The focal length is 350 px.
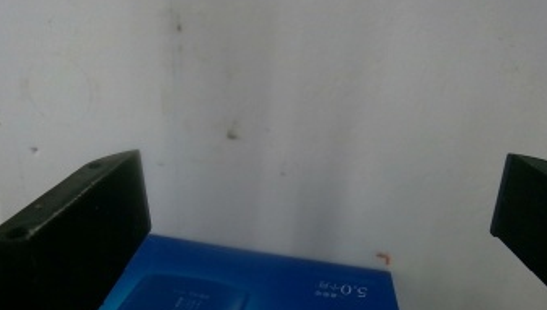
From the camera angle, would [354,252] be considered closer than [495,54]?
No

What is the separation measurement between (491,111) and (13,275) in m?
0.23

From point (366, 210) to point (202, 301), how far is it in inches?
4.67

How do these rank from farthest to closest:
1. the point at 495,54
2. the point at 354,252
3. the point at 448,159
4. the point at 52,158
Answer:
the point at 52,158
the point at 354,252
the point at 448,159
the point at 495,54

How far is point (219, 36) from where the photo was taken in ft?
0.73

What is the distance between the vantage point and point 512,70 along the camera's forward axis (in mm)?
199

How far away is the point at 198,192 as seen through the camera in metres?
0.26

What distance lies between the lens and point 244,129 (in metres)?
0.24

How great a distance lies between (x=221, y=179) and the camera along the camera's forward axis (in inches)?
9.81

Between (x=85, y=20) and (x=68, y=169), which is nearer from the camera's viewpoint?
(x=85, y=20)

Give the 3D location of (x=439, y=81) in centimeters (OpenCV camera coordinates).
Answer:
(9.9, -4.4, 20.7)

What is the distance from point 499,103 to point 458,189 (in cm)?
5.8

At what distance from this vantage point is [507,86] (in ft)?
0.66

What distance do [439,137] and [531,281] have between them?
0.12 meters

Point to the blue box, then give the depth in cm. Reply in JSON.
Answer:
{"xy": [263, 296], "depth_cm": 21.3}

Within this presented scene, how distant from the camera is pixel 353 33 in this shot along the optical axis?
20.8 centimetres

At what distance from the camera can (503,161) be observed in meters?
0.21

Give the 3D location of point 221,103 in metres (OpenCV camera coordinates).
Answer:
(-0.034, -0.034, 0.233)
